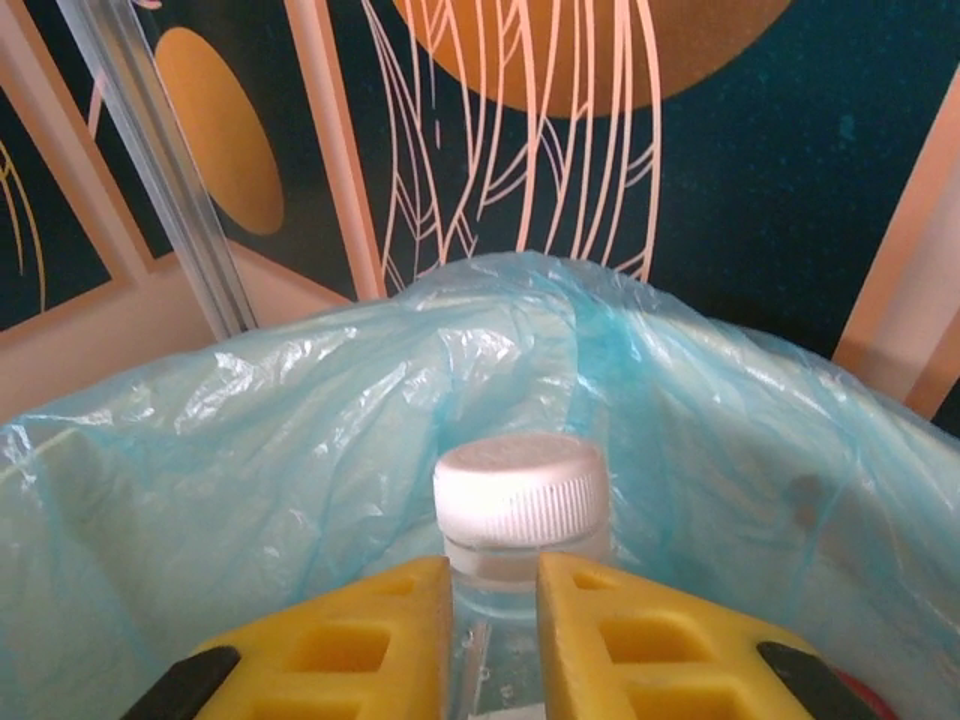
<question>Ignore everything else; how wide is the white cap?
A) 0.6 inches B) 1.2 inches</question>
<answer>B</answer>
